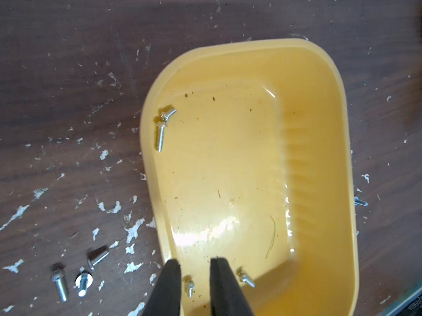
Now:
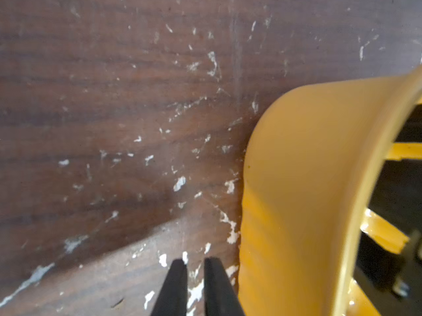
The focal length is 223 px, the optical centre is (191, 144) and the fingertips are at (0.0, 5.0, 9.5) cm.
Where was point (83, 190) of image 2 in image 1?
[41, 160]
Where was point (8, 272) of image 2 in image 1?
[4, 209]
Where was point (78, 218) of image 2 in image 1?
[40, 177]
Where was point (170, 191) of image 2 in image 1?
[98, 160]
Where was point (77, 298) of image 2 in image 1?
[46, 228]
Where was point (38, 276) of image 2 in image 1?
[20, 212]
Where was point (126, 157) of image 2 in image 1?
[65, 140]
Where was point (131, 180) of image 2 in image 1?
[70, 154]
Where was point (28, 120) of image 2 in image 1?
[6, 124]
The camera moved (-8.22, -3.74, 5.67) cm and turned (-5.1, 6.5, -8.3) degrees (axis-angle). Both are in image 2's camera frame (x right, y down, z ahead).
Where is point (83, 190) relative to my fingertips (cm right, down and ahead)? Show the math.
Same point in image 1: (41, 160)
Lens distortion: small
Corrected for the turn = (41, 160) rotated by (5.1, -6.5, 8.3) degrees = (1, 115)
Shift in x = 1 - 83 = -82 px
Pixels from centre = 1 - 191 = -190 px
Depth = (focal length * move right - pixels from centre * move ahead) / shift = (223 * (-8.22) - (-190) * 5.67) / (-82) = (-1833.06 - (-1077.3)) / (-82) = -755.76 / (-82) = 9.2 cm
Right of the camera = (x - centre x) * depth / focal length = (83 - 191) * 9.2 / 223 = -4.5 cm
Down from the camera = (y - centre y) * depth / focal length = (190 - 144) * 9.2 / 223 = 1.9 cm
Offset = (right, down, depth) - fingertips = (-4.5, 1.9, 9.2) - (0.0, 5.0, 9.5) = (-4.5, -3.1, -0.3) cm
Would the fingertips close on that exact spot? no
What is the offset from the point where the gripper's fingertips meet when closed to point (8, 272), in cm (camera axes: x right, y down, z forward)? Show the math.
Same point in image 1: (4, 209)
Lens distortion: small
Corrected for the turn = (4, 209) rotated by (5.1, -6.5, 8.3) degrees = (-47, 162)
Shift in y = 162 - 272 = -110 px
Pixels from centre = 162 - 144 = 18 px
Depth = (focal length * move down - pixels from centre * move ahead) / shift = (223 * (-3.74) - 18 * 5.67) / (-110) = (-834.02 - 102.06) / (-110) = -936.08 / (-110) = 8.5 cm
Right of the camera: about -7.1 cm
Down from the camera: about 4.6 cm
Offset = (right, down, depth) - fingertips = (-7.1, 4.6, 8.5) - (0.0, 5.0, 9.5) = (-7.1, -0.4, -1.0) cm
Would the fingertips close on that exact spot? no
